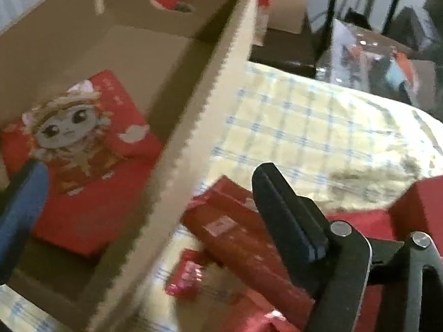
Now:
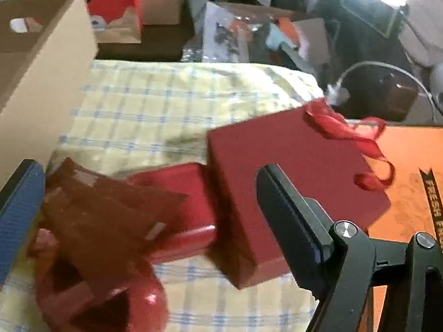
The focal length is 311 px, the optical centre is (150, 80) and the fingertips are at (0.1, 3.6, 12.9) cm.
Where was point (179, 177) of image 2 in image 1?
[377, 225]
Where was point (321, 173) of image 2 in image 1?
out of view
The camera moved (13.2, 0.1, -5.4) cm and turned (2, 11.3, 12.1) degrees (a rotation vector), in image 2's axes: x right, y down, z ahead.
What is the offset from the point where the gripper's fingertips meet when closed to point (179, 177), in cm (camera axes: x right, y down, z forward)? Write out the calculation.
Same point in image 1: (377, 225)
Lens distortion: too large to triangulate
Estimated depth ≈ 25.7 cm
Right of the camera ≈ 2.5 cm
Down from the camera ≈ 8.4 cm
From the fingertips = (right, down, depth) − fingertips = (2.5, 8.4, 25.7) − (0.1, 3.6, 12.9) = (2.4, 4.8, 12.8) cm
Between the fingers? no
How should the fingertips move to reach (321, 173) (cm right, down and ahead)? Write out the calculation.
Same point in image 1: out of view, so can't triangulate
Estimated depth ≈ 20.3 cm
Right of the camera ≈ 13.0 cm
Down from the camera ≈ 7.1 cm
From the fingertips = (right, down, depth) − fingertips = (13.0, 7.1, 20.3) − (0.1, 3.6, 12.9) = (12.9, 3.5, 7.4) cm
Between the fingers? no
